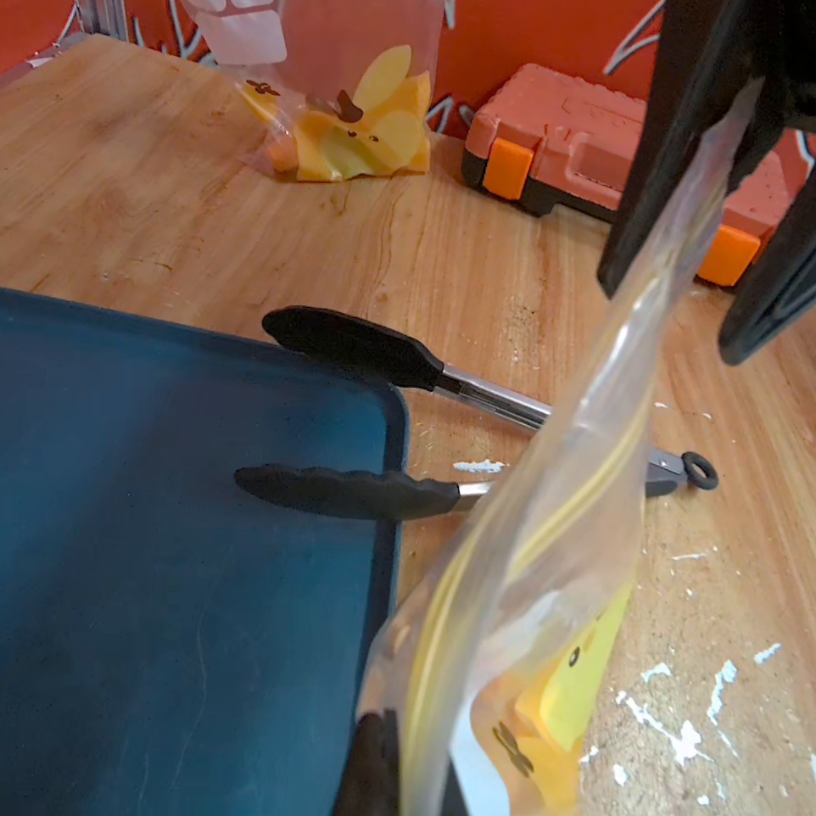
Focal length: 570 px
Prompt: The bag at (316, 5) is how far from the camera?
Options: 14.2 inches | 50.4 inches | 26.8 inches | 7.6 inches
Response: 14.2 inches

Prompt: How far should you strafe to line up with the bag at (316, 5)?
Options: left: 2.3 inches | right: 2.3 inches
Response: left: 2.3 inches

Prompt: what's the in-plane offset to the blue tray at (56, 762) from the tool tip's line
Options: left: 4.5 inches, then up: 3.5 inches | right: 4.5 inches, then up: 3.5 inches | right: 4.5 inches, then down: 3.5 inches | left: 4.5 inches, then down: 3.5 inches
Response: left: 4.5 inches, then down: 3.5 inches

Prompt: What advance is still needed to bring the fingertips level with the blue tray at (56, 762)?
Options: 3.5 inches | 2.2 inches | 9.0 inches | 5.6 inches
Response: 2.2 inches

